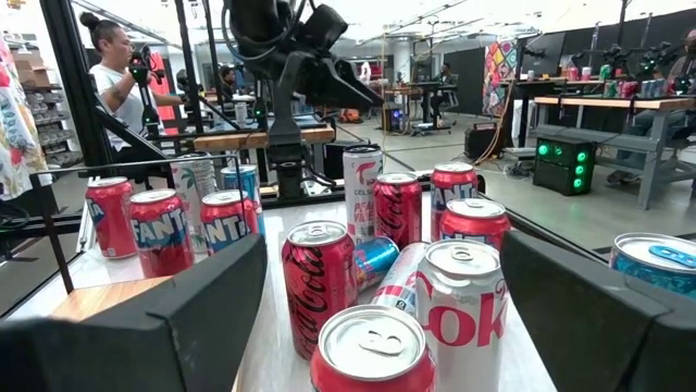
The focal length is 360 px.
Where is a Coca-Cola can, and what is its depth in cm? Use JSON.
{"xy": [397, 186], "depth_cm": 43.0}
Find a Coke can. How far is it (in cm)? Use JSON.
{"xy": [371, 358], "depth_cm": 16.8}
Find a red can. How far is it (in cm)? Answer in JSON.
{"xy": [320, 271], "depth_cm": 28.9}
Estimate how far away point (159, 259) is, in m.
0.451
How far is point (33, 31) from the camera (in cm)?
433.9
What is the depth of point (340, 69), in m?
0.433
